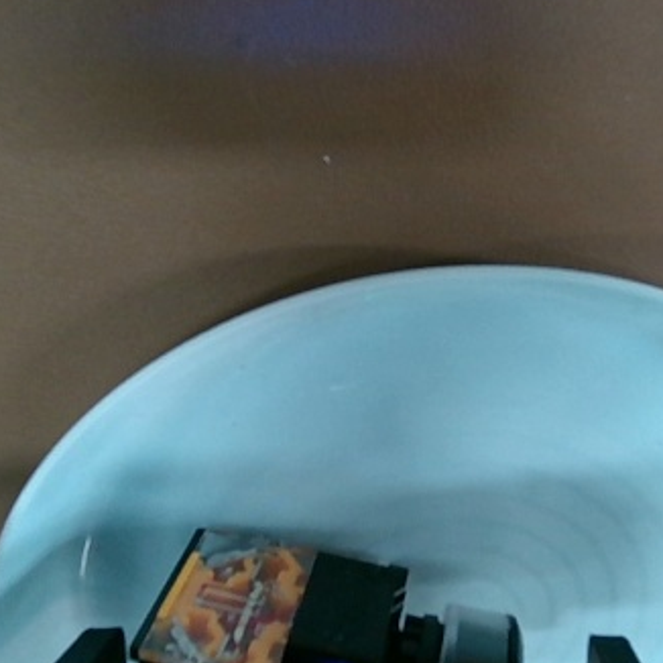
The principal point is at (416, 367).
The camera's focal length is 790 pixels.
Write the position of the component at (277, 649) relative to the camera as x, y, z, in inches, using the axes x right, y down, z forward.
(-0.9, 1.9, 5.4)

